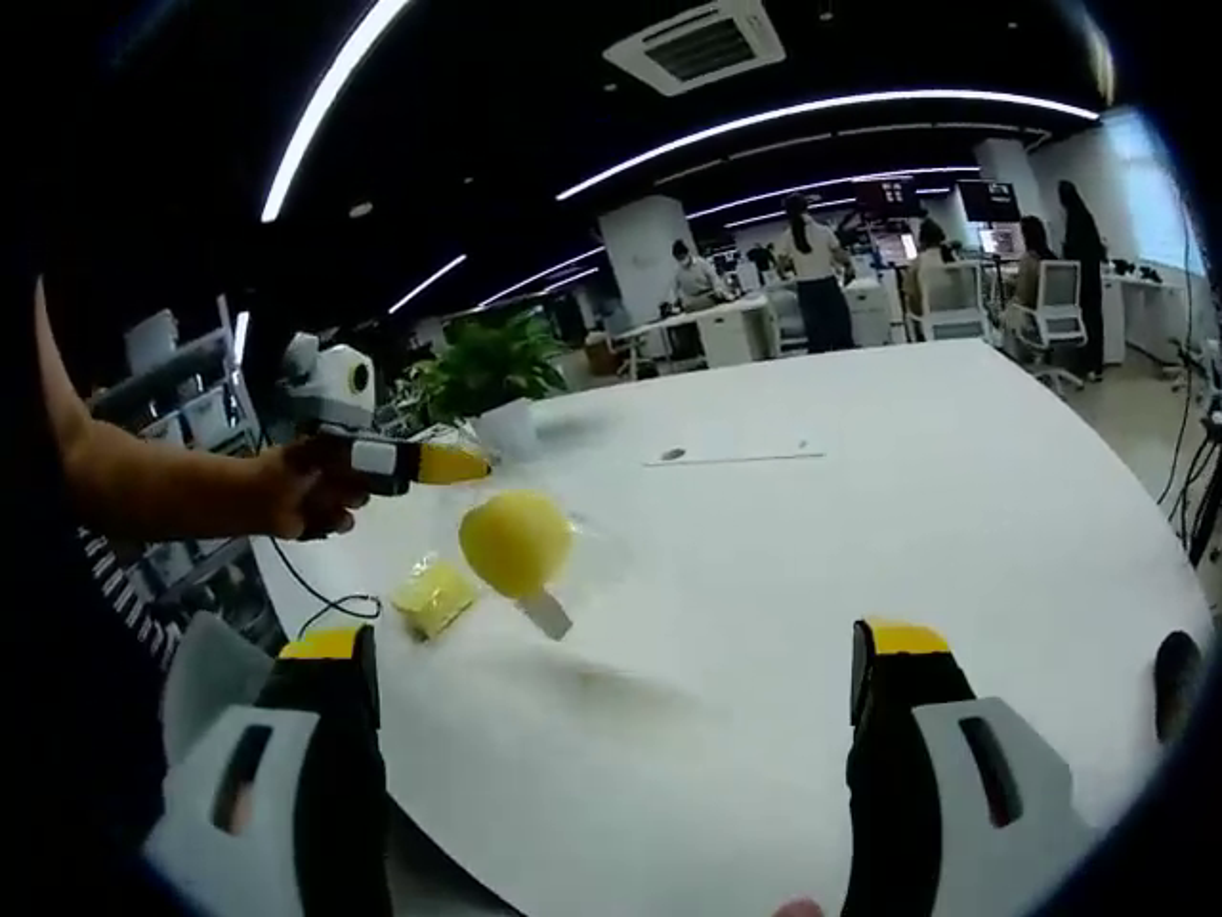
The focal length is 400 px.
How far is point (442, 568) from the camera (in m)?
0.44
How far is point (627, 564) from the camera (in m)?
0.42
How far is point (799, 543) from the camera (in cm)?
35.3
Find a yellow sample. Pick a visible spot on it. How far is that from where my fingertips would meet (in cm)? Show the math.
Where the fingertips would meet: pixel (648, 615), depth ~ 12.8 cm
Yellow sample: pixel (512, 541), depth ~ 25.6 cm
Ahead = object depth - fingertip depth = 25.6 - 12.8 = 12.8 cm
Right of the fingertips ~ -7.9 cm
Down from the fingertips ~ 0.5 cm
Straight-line distance = sqrt(ahead**2 + right**2 + down**2) = sqrt(12.8**2 + (-7.9)**2 + 0.5**2) = 15.0 cm
